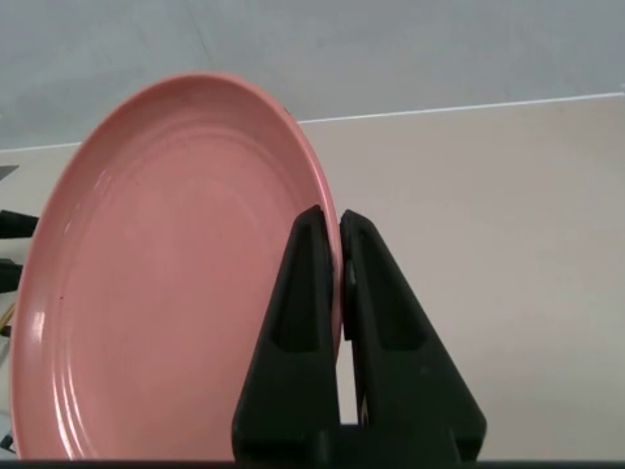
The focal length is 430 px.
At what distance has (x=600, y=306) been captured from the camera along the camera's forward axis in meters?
0.353

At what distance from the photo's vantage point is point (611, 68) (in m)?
0.551

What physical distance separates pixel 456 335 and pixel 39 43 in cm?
97.6

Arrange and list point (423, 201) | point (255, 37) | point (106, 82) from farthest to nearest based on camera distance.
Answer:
1. point (106, 82)
2. point (255, 37)
3. point (423, 201)

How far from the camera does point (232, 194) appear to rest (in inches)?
6.74

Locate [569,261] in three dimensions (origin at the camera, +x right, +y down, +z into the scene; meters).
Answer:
(0.236, 0.025, 0.395)

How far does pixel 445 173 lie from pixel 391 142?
12.1 centimetres

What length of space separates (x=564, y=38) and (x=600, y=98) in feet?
0.312

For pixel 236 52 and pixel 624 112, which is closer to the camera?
pixel 624 112

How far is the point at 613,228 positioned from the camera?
0.410 metres

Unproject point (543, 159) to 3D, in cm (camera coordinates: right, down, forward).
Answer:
(27.6, -9.0, 51.4)

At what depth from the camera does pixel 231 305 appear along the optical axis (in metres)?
0.161

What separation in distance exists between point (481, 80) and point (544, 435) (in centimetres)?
49.4

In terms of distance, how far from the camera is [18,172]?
99.7 cm

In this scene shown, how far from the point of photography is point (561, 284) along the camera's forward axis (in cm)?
37.9

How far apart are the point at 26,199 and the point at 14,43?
0.338 meters

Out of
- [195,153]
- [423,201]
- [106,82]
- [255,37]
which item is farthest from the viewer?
[106,82]

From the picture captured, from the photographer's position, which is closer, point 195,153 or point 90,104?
point 195,153

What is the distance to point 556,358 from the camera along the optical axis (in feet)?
1.085

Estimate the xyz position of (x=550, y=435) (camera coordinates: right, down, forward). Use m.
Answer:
(0.162, 0.138, 0.293)

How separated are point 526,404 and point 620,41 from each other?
1.564ft

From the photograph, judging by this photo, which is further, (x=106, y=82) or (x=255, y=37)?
(x=106, y=82)

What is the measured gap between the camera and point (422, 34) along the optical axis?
0.603 m
